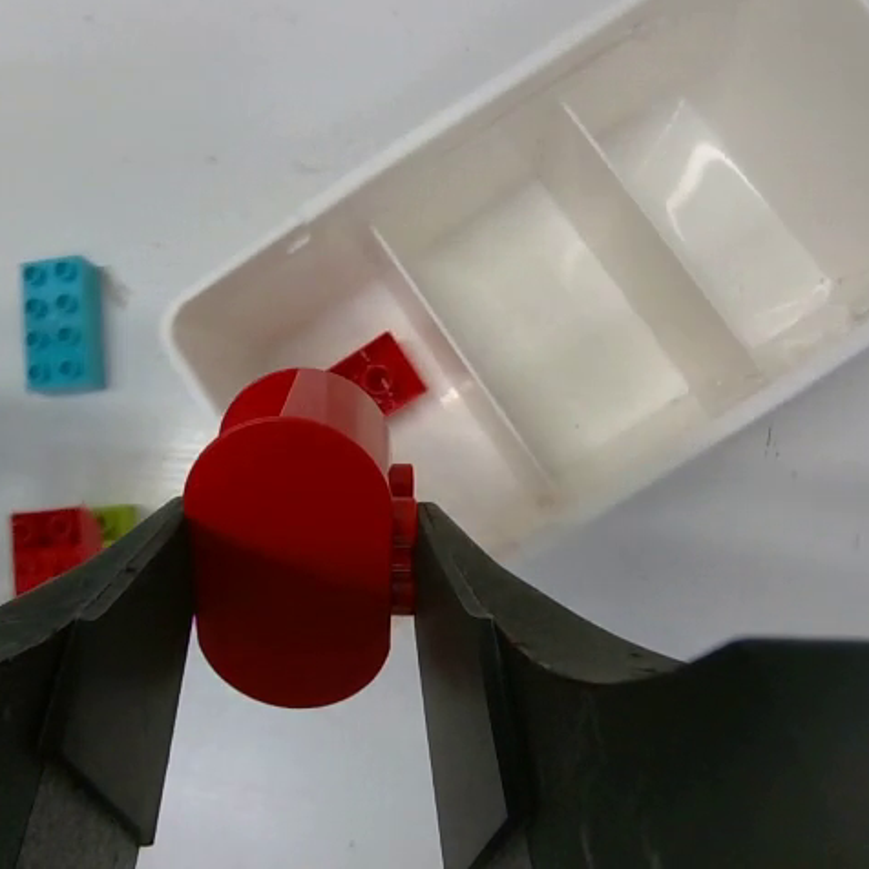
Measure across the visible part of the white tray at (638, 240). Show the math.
Actual size: about 14.2 cm
Edges: (474, 97), (695, 452)
Apparent size = sqrt((695 - 474)^2 + (452 - 97)^2) = 418 px
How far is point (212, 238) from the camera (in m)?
0.35
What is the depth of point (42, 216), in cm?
36.7
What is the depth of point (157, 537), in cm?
11.9
